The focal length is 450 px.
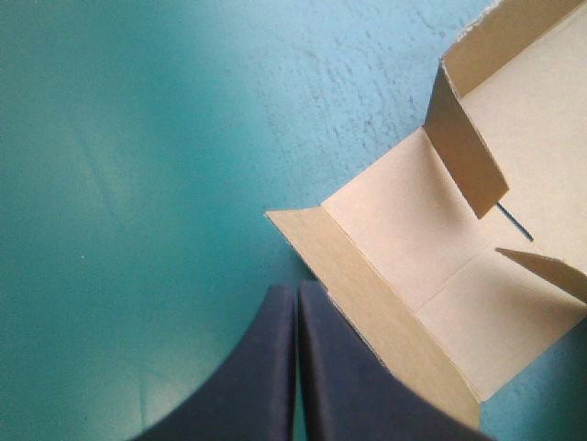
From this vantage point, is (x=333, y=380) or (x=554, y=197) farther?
(x=554, y=197)

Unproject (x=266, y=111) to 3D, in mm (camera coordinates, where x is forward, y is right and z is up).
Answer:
(389, -20, 74)

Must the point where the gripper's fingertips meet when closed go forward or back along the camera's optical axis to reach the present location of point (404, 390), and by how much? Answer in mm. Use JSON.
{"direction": "back", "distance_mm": 50}

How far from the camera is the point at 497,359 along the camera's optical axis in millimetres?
318

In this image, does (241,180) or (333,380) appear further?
(241,180)

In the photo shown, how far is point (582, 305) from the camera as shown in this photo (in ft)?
1.044

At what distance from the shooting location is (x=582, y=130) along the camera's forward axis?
1.141ft

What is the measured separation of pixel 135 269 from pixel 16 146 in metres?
0.166

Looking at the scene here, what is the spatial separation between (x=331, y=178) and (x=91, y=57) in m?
0.254

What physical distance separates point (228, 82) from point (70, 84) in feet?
0.492

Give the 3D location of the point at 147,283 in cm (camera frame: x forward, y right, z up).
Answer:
(36.5, -11.4, -6.9)

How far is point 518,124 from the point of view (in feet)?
1.166

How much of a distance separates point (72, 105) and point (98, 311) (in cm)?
18.8

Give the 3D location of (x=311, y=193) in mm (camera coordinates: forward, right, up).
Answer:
(365, 17, 4)

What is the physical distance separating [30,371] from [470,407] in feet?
1.072

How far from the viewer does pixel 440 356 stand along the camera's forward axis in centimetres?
31.4

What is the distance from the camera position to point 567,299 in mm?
320

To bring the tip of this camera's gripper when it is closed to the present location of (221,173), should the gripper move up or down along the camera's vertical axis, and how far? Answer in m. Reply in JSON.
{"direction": "up", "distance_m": 0.052}

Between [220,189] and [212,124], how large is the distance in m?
0.060

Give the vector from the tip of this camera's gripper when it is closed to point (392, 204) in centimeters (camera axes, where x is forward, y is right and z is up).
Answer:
(23.3, 7.8, 2.6)

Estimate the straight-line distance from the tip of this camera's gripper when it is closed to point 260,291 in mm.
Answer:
236

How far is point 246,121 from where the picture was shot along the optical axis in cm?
38.9

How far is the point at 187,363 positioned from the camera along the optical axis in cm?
34.5

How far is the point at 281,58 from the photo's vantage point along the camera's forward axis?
1.313 ft
